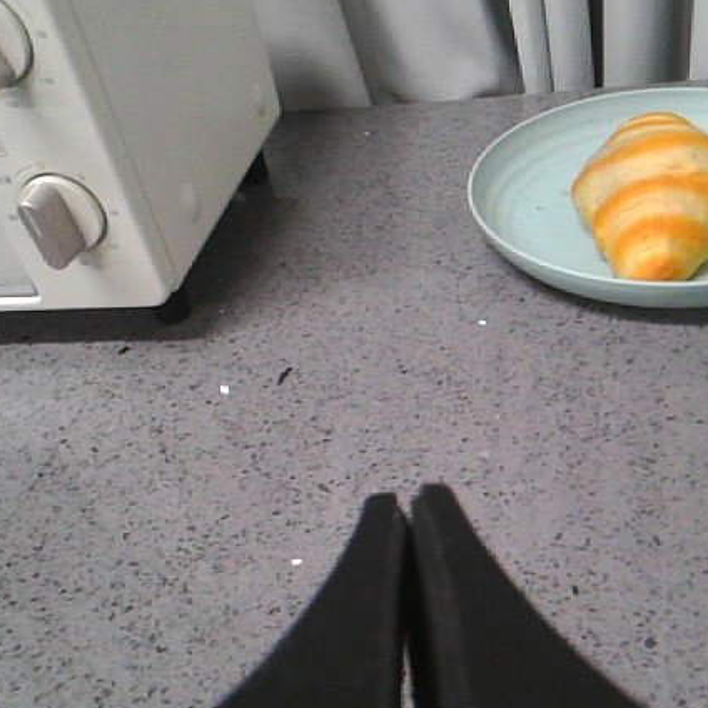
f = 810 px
1. lateral delta fingertips to the pale blue round plate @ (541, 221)
Options: right: 7.4 cm | left: 7.4 cm
right: 7.4 cm
2. How far is the pale blue round plate beyond where the jaws currently end, along the gripper axis?
Options: 33.1 cm | 51.9 cm | 13.5 cm | 21.1 cm
33.1 cm
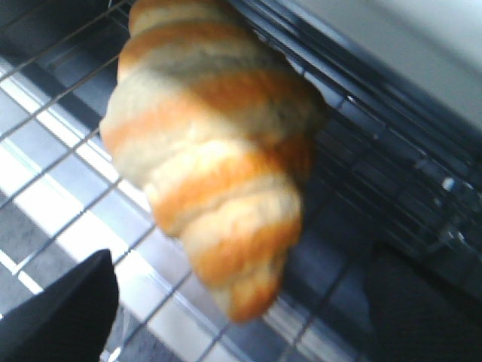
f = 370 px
3. lateral delta fingertips to the bread
left: 1.1 cm
4. How far is the bread beyond where the jaws currently end, along the gripper axis?
Options: 5.5 cm | 2.2 cm | 3.5 cm | 8.9 cm
2.2 cm
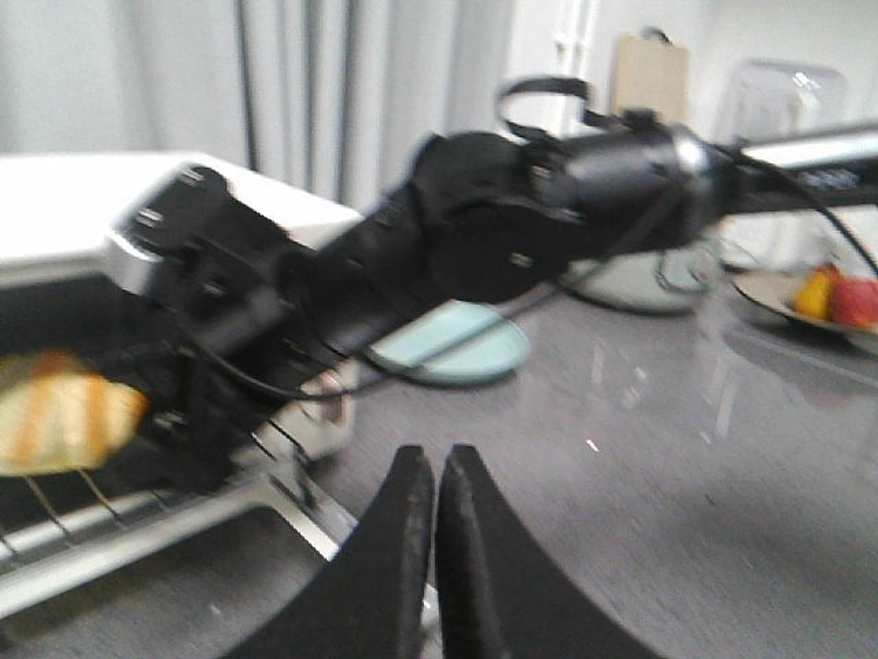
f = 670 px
5. lateral delta fingertips to the bread @ (62, 412)
Options: right: 18.5 cm | left: 18.5 cm
left: 18.5 cm
6. How far is the bread @ (62, 412) beyond where the jaws currently end, along the gripper axis?
Options: 9.6 cm | 4.4 cm | 20.5 cm
20.5 cm
